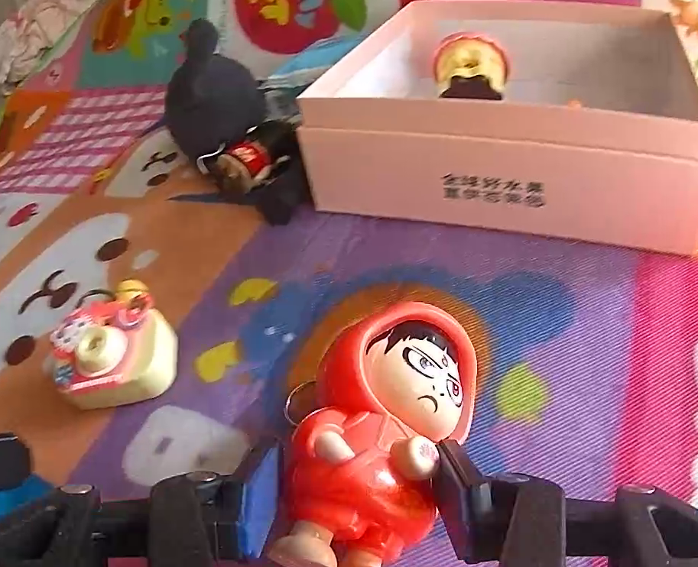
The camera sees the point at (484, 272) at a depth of 0.257 m.
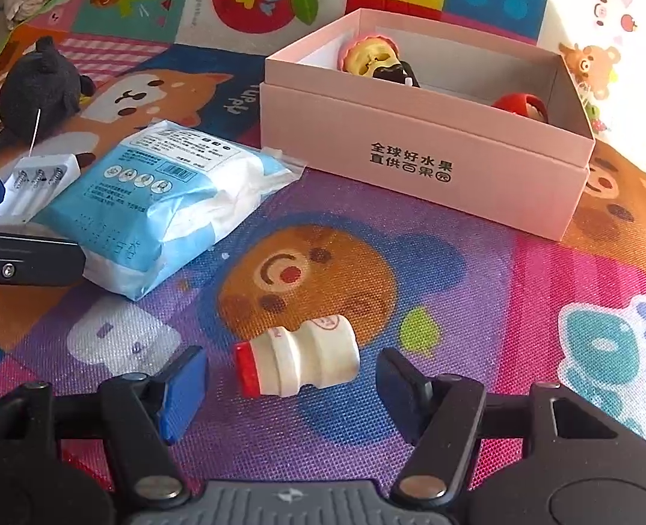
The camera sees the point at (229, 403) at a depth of 0.166 m.
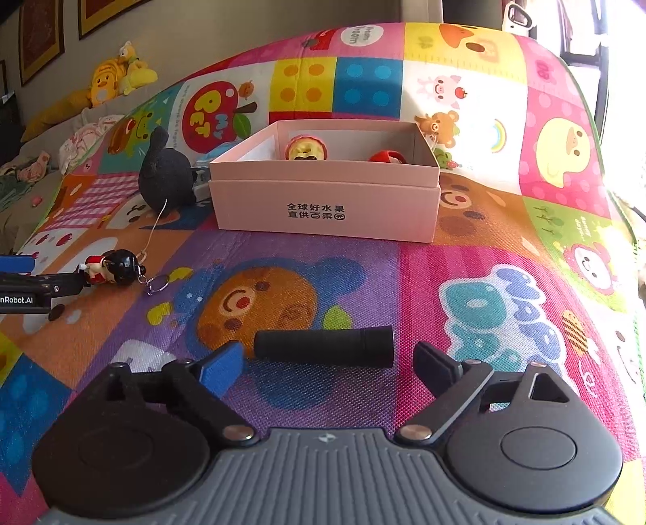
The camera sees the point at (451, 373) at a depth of 0.092 m.
